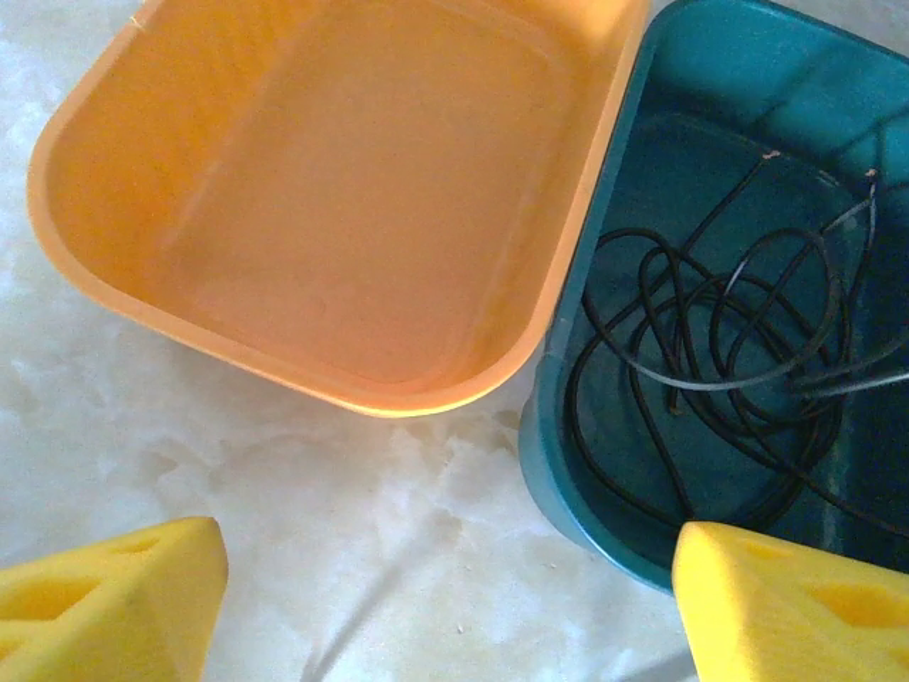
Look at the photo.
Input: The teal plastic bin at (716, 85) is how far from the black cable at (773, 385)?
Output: Straight line: 145 mm.
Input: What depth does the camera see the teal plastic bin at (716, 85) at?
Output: Looks like 266 mm.
